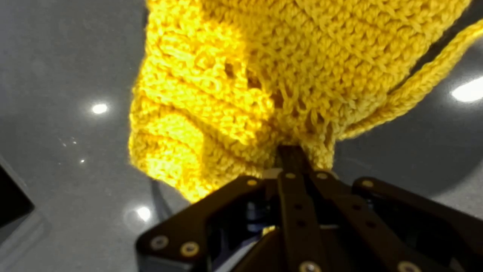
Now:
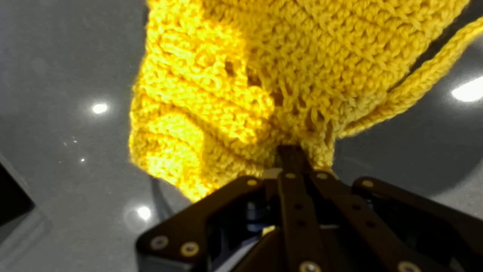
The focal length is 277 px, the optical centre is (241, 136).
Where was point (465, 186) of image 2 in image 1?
[465, 188]
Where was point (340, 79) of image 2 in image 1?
[340, 81]
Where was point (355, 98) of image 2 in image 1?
[355, 100]
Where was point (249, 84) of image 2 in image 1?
[249, 86]
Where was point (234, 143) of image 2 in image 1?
[234, 145]
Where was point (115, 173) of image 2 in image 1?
[114, 174]
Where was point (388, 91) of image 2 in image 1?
[388, 93]
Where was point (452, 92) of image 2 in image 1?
[452, 94]
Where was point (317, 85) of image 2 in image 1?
[317, 87]
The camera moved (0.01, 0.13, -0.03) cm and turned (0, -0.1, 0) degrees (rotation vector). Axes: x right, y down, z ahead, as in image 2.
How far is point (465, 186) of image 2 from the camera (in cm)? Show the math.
In image 1: (465, 188)
Lens distortion: small
Corrected for the turn = (465, 188) rotated by (0, 0.1, 0) degrees = (466, 188)
Disparity in y = 188 - 186 = 2 px, too small to triangulate
Depth ~ 17.3 cm
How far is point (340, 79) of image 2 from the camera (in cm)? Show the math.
In image 1: (340, 81)
Lens distortion: small
Corrected for the turn = (340, 81) rotated by (0, 0.1, 0) degrees = (341, 81)
Disparity in y = 81 - 79 = 2 px, too small to triangulate
Depth ~ 14.8 cm
